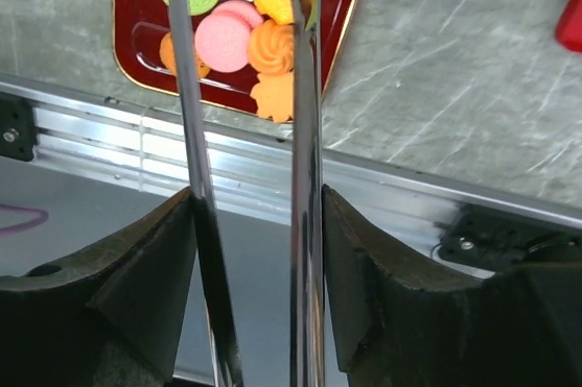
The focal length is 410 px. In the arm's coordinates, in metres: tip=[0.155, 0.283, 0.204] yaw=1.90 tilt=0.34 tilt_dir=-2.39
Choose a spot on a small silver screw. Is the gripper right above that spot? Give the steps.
Small silver screw: pixel (10, 136)
Spot straight below the gripper: (258, 197)
Gap right in the image ≈ -0.271 m
Gap up in the image ≈ -0.100 m (as if seen from straight overhead; perspective puts the point's pixel above the landing spot)
Image right, in the arm's axes = (cos(yaw), sin(yaw)) = (cos(1.90), sin(1.90)) = (-0.323, 0.946)
Image up, in the arm's axes = (-sin(yaw), cos(yaw)) = (-0.946, -0.323)
Move = gap right × image right + gap up × image up = -0.271 × (-0.323, 0.946) + (-0.100) × (-0.946, -0.323) = (0.182, -0.224) m
New position = tip + move = (0.155, 0.283) + (0.182, -0.224) = (0.337, 0.059) m
Distance to move = √(0.182² + (-0.224)²) = 0.289 m
Lined up (within 0.02 m)? 0.289 ≥ 0.02, so no
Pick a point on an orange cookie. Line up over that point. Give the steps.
Orange cookie: pixel (271, 40)
Spot straight below the gripper: (258, 197)
Gap right in the image ≈ -0.021 m (as if seen from straight overhead; perspective puts the point's pixel right of the landing spot)
Gap up in the image ≈ 0.002 m
Image right, in the arm's axes = (cos(yaw), sin(yaw)) = (cos(1.90), sin(1.90)) = (-0.323, 0.946)
Image up, in the arm's axes = (-sin(yaw), cos(yaw)) = (-0.946, -0.323)
Move = gap right × image right + gap up × image up = -0.021 × (-0.323, 0.946) + 0.002 × (-0.946, -0.323) = (0.005, -0.021) m
New position = tip + move = (0.155, 0.283) + (0.005, -0.021) = (0.160, 0.262) m
Distance to move = √(0.005² + (-0.021)²) = 0.022 m
Lined up before the move (within 0.02 m)? 0.022 ≥ 0.02, so no
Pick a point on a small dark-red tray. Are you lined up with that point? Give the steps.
Small dark-red tray: pixel (577, 31)
Spot straight below the gripper: (258, 197)
Gap right in the image ≈ 0.185 m
Gap up in the image ≈ 0.011 m
Image right, in the arm's axes = (cos(yaw), sin(yaw)) = (cos(1.90), sin(1.90)) = (-0.323, 0.946)
Image up, in the arm's axes = (-sin(yaw), cos(yaw)) = (-0.946, -0.323)
Move = gap right × image right + gap up × image up = 0.185 × (-0.323, 0.946) + 0.011 × (-0.946, -0.323) = (-0.070, 0.171) m
New position = tip + move = (0.155, 0.283) + (-0.070, 0.171) = (0.085, 0.454) m
Distance to move = √((-0.070)² + 0.171²) = 0.185 m
Lined up (within 0.02 m)? 0.185 ≥ 0.02, so no
